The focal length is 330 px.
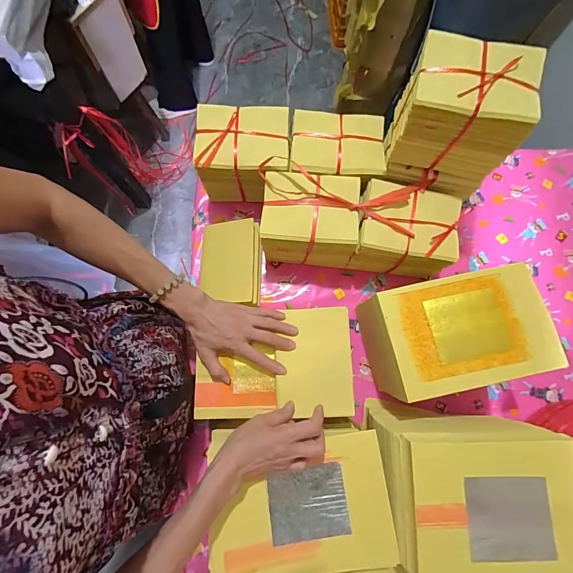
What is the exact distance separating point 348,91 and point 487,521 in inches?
60.74

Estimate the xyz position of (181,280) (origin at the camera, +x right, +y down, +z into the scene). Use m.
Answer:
(-0.149, -0.009, 0.465)

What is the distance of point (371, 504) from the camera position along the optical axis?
0.45 m

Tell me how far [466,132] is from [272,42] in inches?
60.66

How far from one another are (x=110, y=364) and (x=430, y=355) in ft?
1.32

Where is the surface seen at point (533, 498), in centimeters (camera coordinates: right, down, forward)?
(30.8, 26.5, 40.7)

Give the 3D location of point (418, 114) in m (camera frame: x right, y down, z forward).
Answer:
(0.184, -0.241, 0.455)

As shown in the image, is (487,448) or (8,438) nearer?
(8,438)

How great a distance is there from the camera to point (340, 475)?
45.5cm

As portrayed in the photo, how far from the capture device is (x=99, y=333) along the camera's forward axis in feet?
1.05

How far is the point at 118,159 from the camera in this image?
1169 mm

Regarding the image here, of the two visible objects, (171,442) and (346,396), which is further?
(346,396)

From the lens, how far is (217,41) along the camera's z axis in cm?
160.9

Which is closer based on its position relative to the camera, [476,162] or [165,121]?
[476,162]

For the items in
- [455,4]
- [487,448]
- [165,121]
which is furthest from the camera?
[165,121]

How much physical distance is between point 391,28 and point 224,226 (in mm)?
1052

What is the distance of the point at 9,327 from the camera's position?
0.22 meters

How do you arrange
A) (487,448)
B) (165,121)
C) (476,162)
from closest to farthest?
(487,448)
(476,162)
(165,121)

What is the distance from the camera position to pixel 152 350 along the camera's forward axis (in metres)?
0.46

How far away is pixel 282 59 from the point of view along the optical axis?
1599 millimetres

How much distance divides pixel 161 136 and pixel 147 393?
1.43 metres

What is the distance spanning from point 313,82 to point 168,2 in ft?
2.31

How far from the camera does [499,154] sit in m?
0.49
